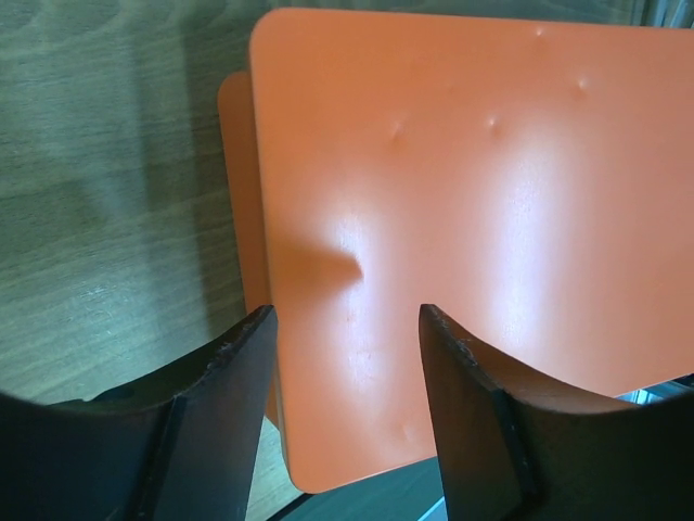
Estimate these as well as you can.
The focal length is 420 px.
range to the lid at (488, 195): 18.7 cm.
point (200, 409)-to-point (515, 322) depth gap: 12.8 cm.
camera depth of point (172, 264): 20.1 cm.
